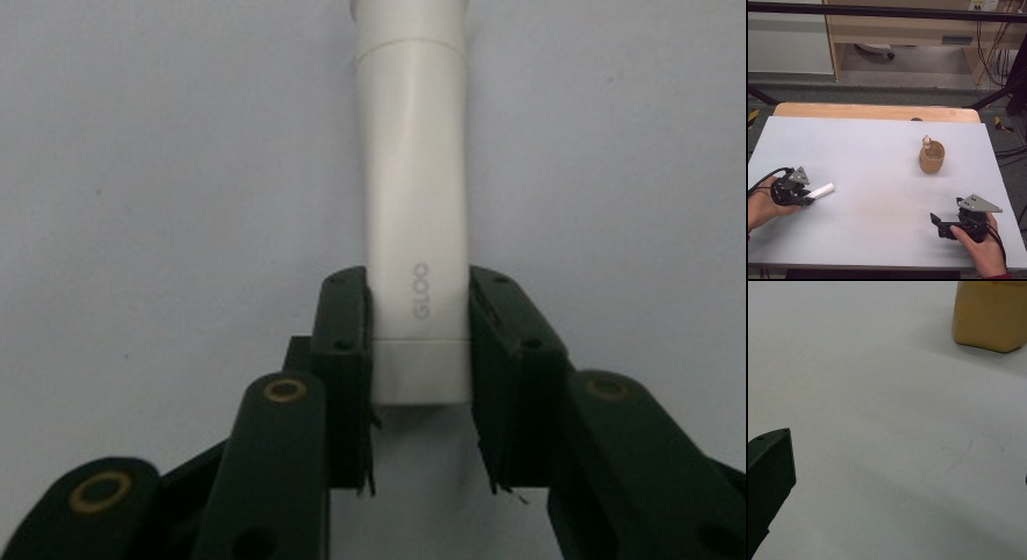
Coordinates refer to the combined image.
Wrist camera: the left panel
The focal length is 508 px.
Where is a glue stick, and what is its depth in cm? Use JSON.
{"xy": [414, 251], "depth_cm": 8.2}
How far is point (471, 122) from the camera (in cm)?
12.2
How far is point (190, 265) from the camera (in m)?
0.12
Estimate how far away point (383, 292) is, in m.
0.08
